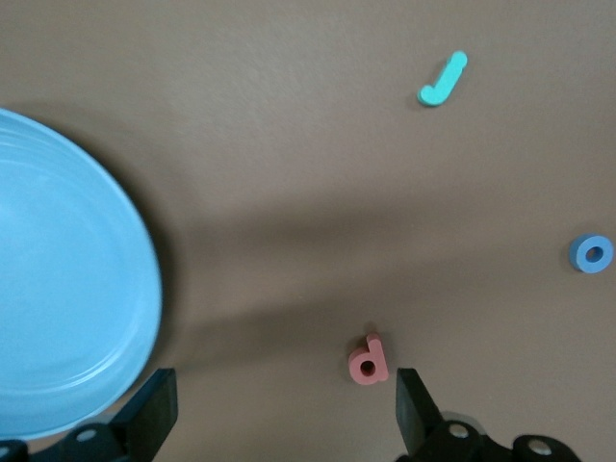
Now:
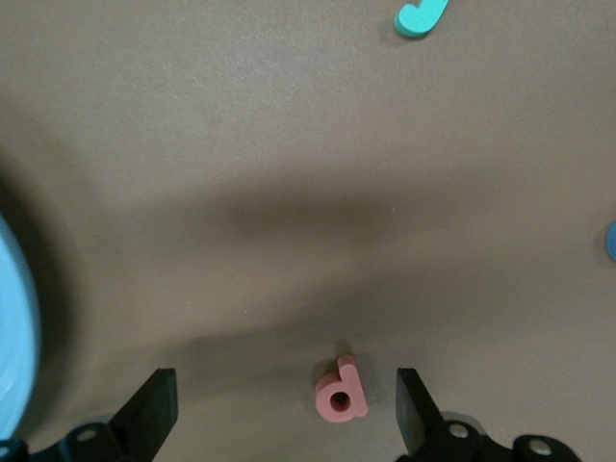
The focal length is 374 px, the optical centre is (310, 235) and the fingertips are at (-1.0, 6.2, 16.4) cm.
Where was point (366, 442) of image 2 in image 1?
[386, 402]
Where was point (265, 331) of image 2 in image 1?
[313, 312]
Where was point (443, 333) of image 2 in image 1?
[445, 320]
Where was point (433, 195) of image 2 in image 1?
[440, 216]
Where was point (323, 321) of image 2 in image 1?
[357, 306]
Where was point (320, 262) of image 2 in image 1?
[355, 261]
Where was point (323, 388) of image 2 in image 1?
[355, 357]
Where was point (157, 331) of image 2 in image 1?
[235, 309]
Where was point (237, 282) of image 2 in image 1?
[294, 274]
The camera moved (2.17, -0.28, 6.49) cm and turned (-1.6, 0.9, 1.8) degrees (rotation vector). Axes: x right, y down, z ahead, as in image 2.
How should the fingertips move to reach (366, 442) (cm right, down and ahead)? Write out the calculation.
In image 1: (386, 402)
Lens distortion: small
Without the rotation = (386, 402) rotated by (1.6, -0.9, -1.8) degrees = (384, 387)
Shift in y = 387 - 442 = -55 px
Pixels from centre = 387 - 235 = 152 px
Depth = (focal length * move down - pixels from centre * move ahead) / shift = (374 * (-0.28) - 152 * 6.49) / (-55) = (-104.72 - 986.48) / (-55) = -1091.2 / (-55) = 19.8 cm
Right of the camera = (x - centre x) * depth / focal length = (366 - 310) * 19.8 / 374 = 3.0 cm
Down from the camera = (y - centre y) * depth / focal length = (442 - 235) * 19.8 / 374 = 11.0 cm
Offset = (right, down, depth) - fingertips = (3.0, 11.0, 19.8) - (-1.0, 6.2, 16.4) = (4.0, 4.8, 3.4) cm
Between the fingers? no
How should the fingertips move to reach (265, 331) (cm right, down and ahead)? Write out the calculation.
In image 1: (313, 312)
Lens distortion: small
Without the rotation = (313, 312) rotated by (1.6, -0.9, -1.8) degrees = (309, 301)
Shift in x = 309 - 265 = 44 px
Pixels from centre = 309 - 310 = -1 px
Depth = (focal length * move right - pixels from centre * move ahead) / shift = (374 * 2.17 - (-1) * 6.49) / 44 = (811.58 - (-6.49)) / 44 = 818.07 / 44 = 18.6 cm
Right of the camera = (x - centre x) * depth / focal length = (265 - 310) * 18.6 / 374 = -2.2 cm
Down from the camera = (y - centre y) * depth / focal length = (331 - 235) * 18.6 / 374 = 4.8 cm
Offset = (right, down, depth) - fingertips = (-2.2, 4.8, 18.6) - (-1.0, 6.2, 16.4) = (-1.2, -1.4, 2.2) cm
Between the fingers? no
